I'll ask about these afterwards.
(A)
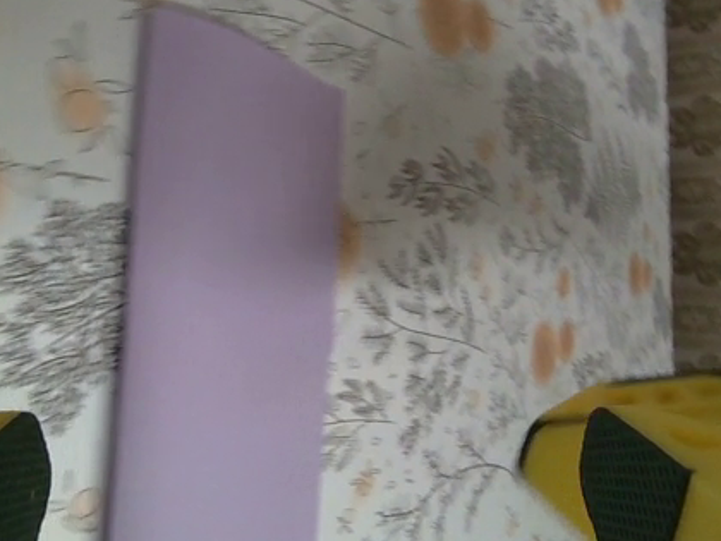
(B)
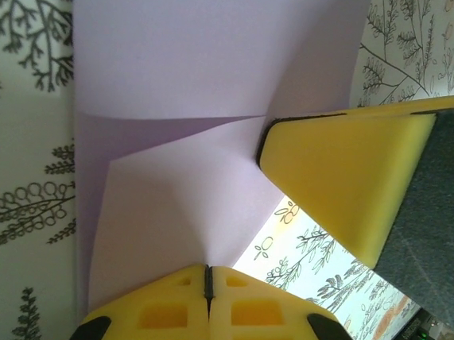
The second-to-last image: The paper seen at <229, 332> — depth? 21.4 centimetres.
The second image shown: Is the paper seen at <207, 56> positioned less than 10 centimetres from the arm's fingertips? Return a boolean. True
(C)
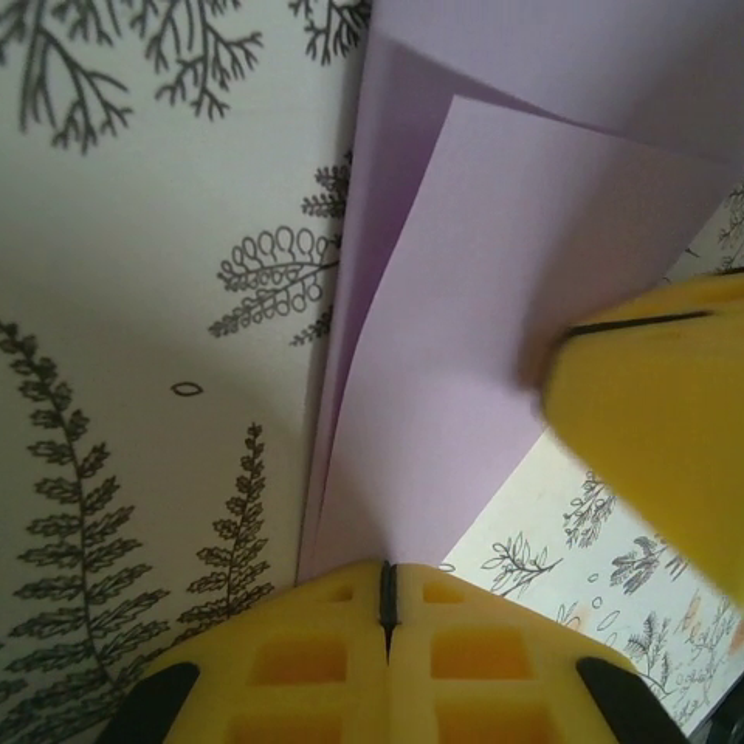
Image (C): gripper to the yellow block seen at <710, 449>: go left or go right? Right.
